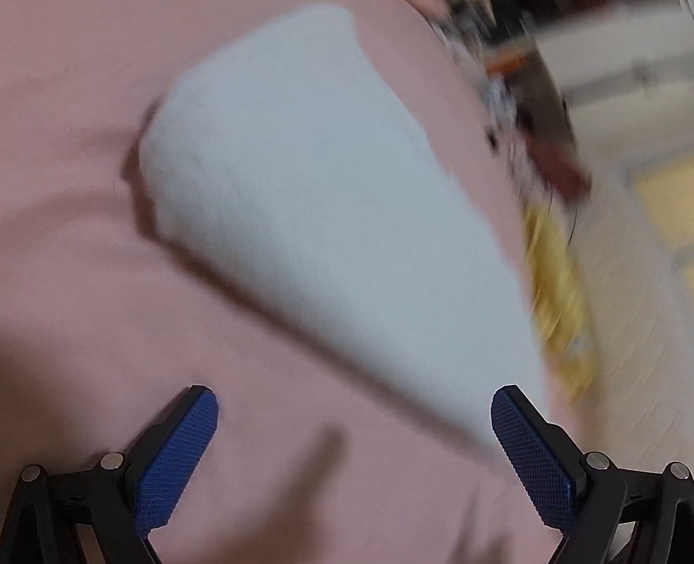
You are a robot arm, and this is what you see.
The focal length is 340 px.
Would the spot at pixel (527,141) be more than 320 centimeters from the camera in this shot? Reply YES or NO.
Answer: NO
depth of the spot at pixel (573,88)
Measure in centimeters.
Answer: Looks like 115.8 centimeters.
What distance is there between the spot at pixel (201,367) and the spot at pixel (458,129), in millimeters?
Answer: I'd say 631 millimeters.
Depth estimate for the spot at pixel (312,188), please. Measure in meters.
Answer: 0.142 meters.
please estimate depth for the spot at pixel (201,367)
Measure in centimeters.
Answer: It's 10.1 centimeters away.
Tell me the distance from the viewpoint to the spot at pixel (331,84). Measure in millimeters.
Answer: Somewhere near 180 millimeters.
